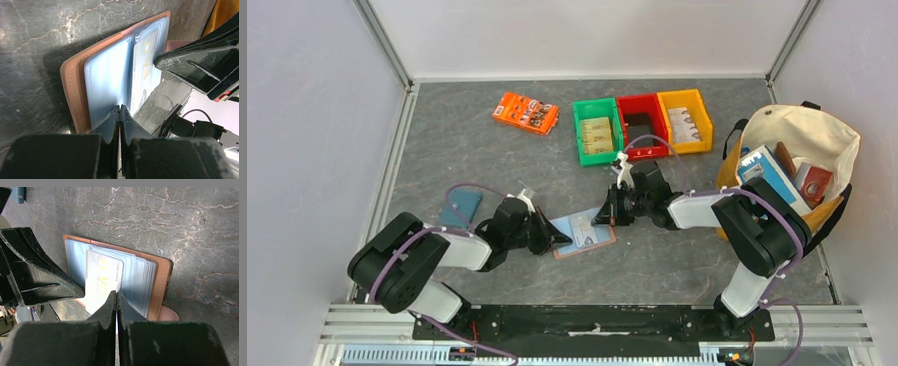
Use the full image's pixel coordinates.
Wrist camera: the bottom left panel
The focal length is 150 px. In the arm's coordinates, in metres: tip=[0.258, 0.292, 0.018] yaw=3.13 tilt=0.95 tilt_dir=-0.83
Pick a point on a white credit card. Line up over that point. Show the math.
White credit card: at (100, 279)
Going straight down, the gripper lands at: (125, 290)
Offset right in the picture: about -0.026 m
Offset up in the picture: about 0.010 m
Picture right, in the arm's axes = (cos(yaw), sin(yaw)) = (cos(3.13), sin(3.13)) = (-1.000, 0.012)
Picture up, in the arm's axes = (-sin(yaw), cos(yaw)) = (-0.012, -1.000)
Move = offset right * picture right + offset up * picture up = -0.026 * (-1.000, 0.012) + 0.010 * (-0.012, -1.000) = (0.026, -0.010) m
Goal = tip + move = (0.258, 0.292) + (0.026, -0.010) = (0.284, 0.282) m
Length of the move = sqrt(0.026^2 + (-0.010)^2) = 0.028 m
Lined up already (within 0.02 m)? 0.028 >= 0.02, so no
